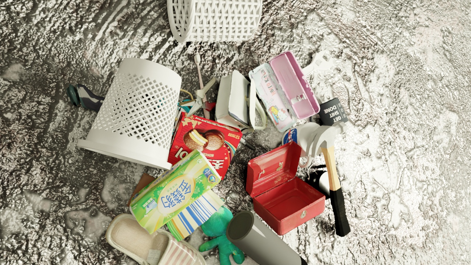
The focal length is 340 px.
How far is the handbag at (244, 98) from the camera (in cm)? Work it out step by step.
Opposite edges: (242, 74), (242, 132)
Actual size ≈ 15.5 cm
Size in pixels = 132 - 74 = 58 px
Depth = focal length * actual size / size in pixels = 340 * 15.5 / 58 = 90.9 cm
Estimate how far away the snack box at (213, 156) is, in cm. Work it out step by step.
Opposite edges: (174, 134), (235, 153)
Actual size ≈ 15.7 cm
Size in pixels = sqrt((235 - 174)^2 + (153 - 134)^2) = 64 px
Depth = focal length * actual size / size in pixels = 340 * 15.7 / 64 = 83.4 cm
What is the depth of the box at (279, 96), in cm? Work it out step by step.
Opposite edges: (271, 59), (304, 118)
Actual size ≈ 19.6 cm
Size in pixels = sqrt((304 - 271)^2 + (118 - 59)^2) = 68 px
Depth = focal length * actual size / size in pixels = 340 * 19.6 / 68 = 98.0 cm
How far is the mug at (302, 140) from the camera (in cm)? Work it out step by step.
Opposite edges: (305, 123), (305, 167)
Actual size ≈ 12.5 cm
Size in pixels = 167 - 123 = 44 px
Depth = focal length * actual size / size in pixels = 340 * 12.5 / 44 = 96.6 cm
